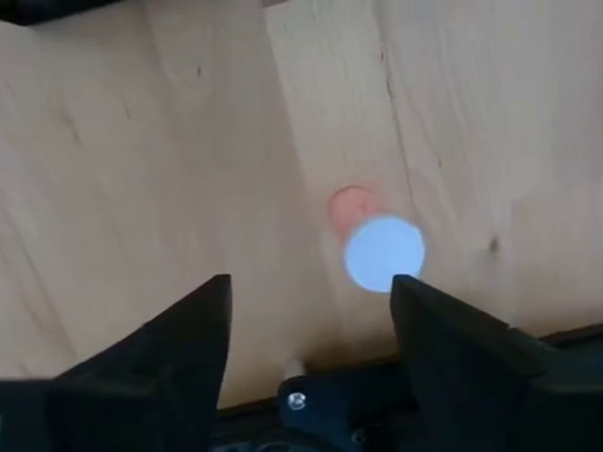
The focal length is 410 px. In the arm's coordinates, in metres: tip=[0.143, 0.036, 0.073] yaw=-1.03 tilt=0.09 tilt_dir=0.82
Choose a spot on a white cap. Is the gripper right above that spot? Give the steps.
White cap: at (385, 251)
Going straight down, the gripper lands at: (306, 211)
Gap right in the image ≈ 0.025 m
Gap up in the image ≈ 0.001 m
Image right, in the arm's axes = (cos(yaw), sin(yaw)) = (cos(-1.03), sin(-1.03)) = (0.515, -0.857)
Image up, in the arm's axes = (-sin(yaw), cos(yaw)) = (0.857, 0.515)
Move = gap right × image right + gap up × image up = 0.025 × (0.515, -0.857) + 0.001 × (0.857, 0.515) = (0.014, -0.021) m
Target = tip + move = (0.143, 0.036) + (0.014, -0.021) = (0.157, 0.015) m
Distance to move = √(0.014² + (-0.021)²) = 0.025 m
Lined up (within 0.02 m)? 0.025 ≥ 0.02, so no
